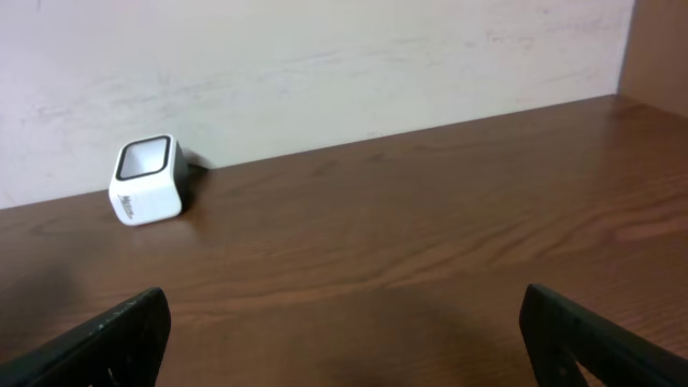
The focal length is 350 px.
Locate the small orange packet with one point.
There isn't a small orange packet in this view.

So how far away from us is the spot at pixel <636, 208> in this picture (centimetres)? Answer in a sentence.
The distance from the camera to the spot at pixel <636, 208> is 35.2 centimetres.

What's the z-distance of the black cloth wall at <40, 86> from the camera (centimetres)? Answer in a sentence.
I don't see the black cloth wall anywhere in the frame.

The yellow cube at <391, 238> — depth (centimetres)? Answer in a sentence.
There isn't a yellow cube in this view.

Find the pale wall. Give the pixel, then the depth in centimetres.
<321, 65>, 55.6 centimetres

